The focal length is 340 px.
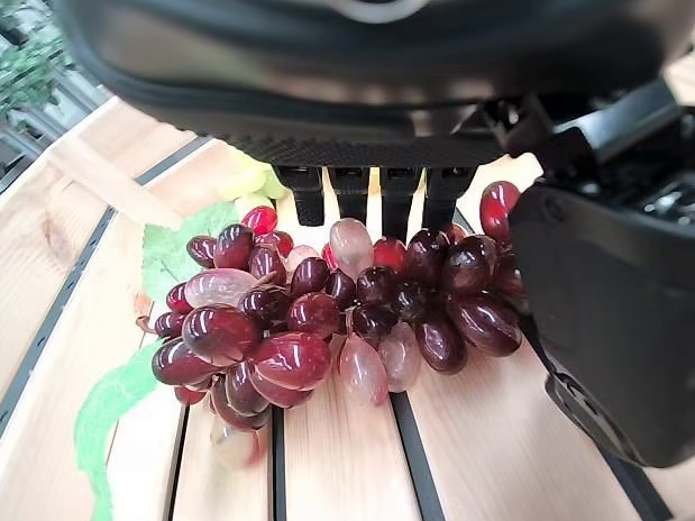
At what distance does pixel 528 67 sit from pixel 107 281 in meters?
0.321

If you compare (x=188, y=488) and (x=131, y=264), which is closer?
(x=188, y=488)

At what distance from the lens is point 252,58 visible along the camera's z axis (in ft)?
0.160

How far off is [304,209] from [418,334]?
7.1cm

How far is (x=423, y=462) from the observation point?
11.8cm

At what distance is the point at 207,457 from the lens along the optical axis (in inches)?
6.48

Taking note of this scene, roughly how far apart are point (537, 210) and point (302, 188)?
0.091 metres

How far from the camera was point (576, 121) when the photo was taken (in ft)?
0.160

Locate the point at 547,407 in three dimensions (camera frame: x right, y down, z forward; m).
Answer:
(0.066, 0.048, 0.108)

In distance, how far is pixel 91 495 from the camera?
0.191 m

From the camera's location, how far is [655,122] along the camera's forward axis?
0.148 feet

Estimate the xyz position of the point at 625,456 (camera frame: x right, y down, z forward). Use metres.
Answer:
(0.058, 0.041, 0.067)

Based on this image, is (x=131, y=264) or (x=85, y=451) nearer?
(x=85, y=451)

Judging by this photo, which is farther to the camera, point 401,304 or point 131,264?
point 131,264

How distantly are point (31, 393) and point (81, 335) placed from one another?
48mm

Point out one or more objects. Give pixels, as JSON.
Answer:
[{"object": "red grapes", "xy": [328, 325]}]

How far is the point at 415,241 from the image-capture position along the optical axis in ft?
0.473

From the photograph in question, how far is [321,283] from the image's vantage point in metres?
0.154
